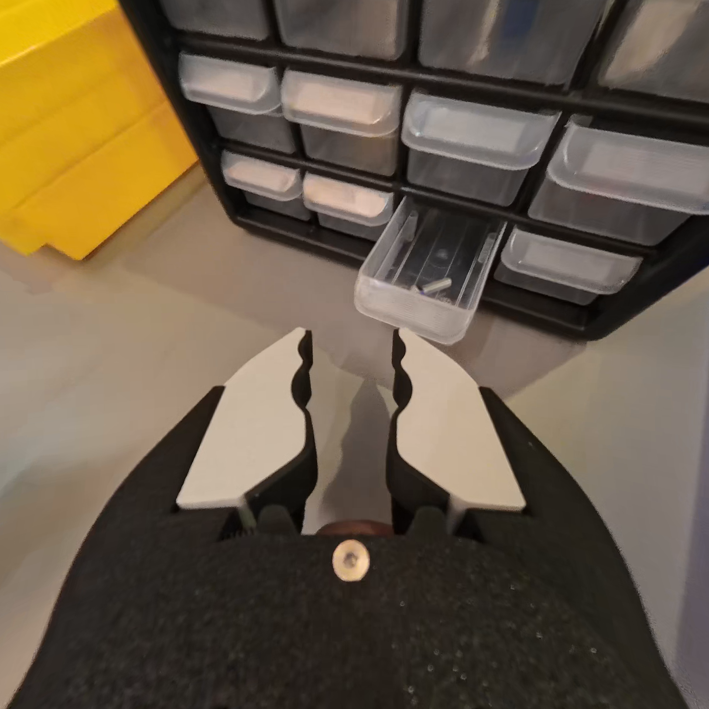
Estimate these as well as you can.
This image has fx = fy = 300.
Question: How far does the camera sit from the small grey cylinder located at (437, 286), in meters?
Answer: 0.181 meters

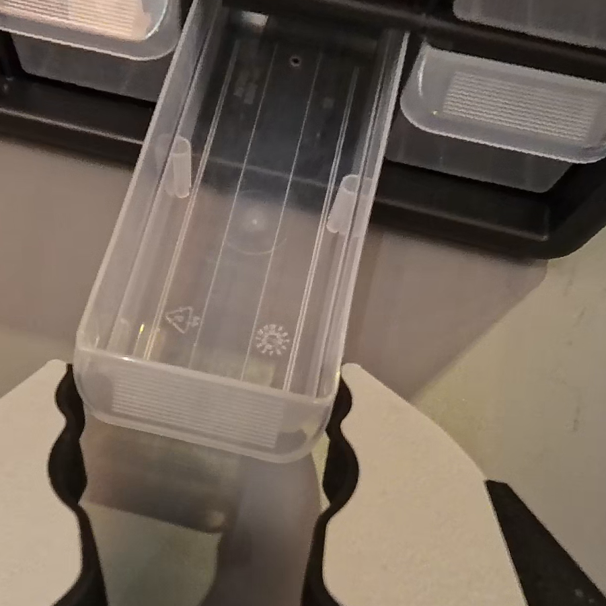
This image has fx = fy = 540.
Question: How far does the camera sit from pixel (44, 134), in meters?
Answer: 0.184 meters

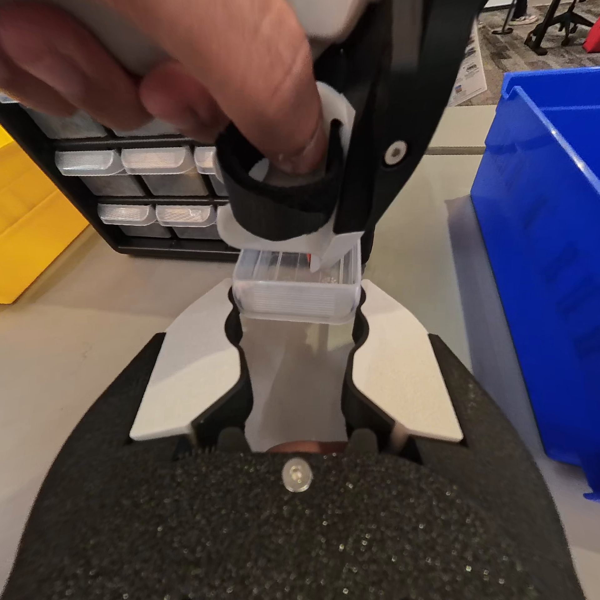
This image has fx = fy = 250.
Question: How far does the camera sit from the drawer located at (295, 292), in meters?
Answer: 0.105 meters

